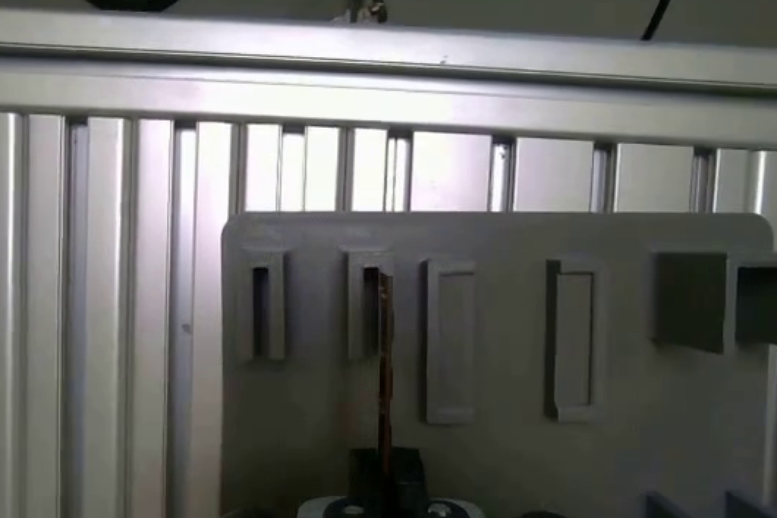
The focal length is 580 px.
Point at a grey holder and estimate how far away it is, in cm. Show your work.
Location: (717, 300)
Edges: (728, 254), (728, 352)
Size in the image = 352 - 254 = 98 px
Physical size: about 3.0 cm
Depth = focal length * physical size / size in the image = 580 * 3.0 / 98 = 17.8 cm
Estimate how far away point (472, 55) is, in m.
0.213
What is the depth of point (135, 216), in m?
0.214
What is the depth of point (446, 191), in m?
0.216
